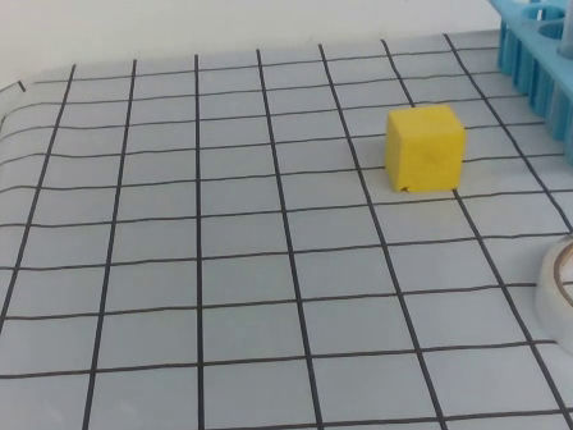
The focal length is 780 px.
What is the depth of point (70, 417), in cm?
34.2
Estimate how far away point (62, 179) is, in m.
0.508
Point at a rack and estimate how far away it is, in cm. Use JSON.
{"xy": [560, 77], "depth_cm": 46.4}
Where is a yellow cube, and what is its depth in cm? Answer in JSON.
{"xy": [426, 146], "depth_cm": 44.9}
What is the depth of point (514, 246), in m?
0.420
